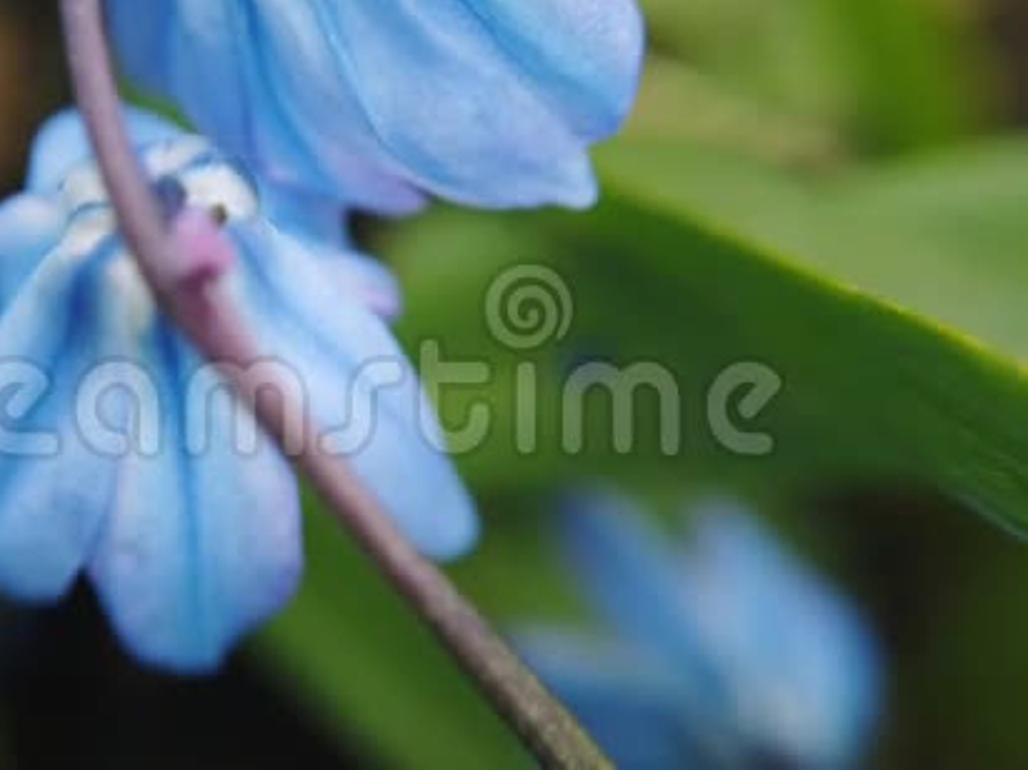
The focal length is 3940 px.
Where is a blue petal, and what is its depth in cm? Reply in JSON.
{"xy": [31, 471], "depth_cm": 13.6}
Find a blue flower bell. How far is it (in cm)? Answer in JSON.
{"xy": [168, 418], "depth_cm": 13.8}
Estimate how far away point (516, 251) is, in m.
0.195
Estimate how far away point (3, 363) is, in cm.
13.7
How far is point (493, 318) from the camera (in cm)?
19.2
